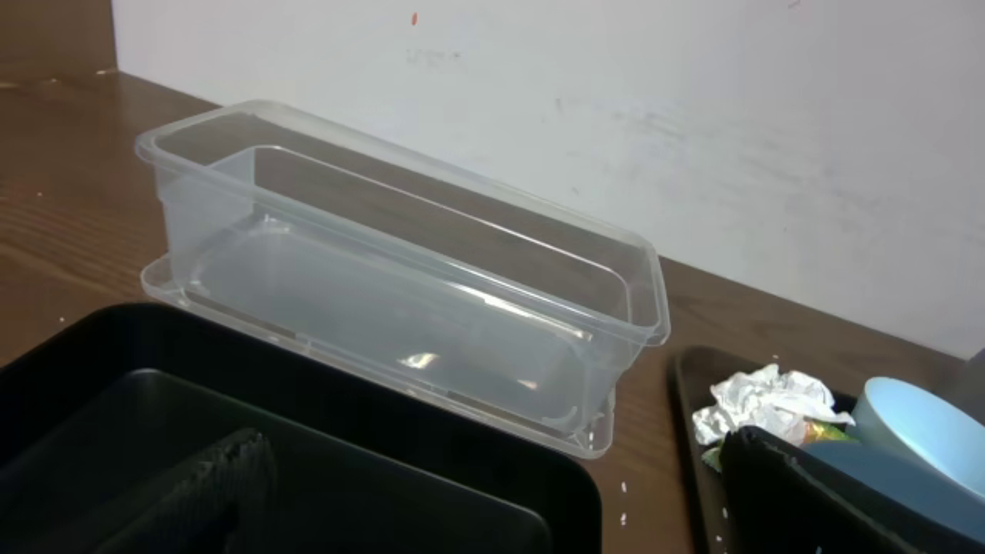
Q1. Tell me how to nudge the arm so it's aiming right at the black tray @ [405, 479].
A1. 4.8 cm left, 14.4 cm down

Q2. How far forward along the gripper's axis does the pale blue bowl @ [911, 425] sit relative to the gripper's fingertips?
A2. ~22.6 cm

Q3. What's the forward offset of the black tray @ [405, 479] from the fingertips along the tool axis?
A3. ~12.3 cm

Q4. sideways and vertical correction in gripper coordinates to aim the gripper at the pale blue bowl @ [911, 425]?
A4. 32.5 cm right, 20.0 cm down

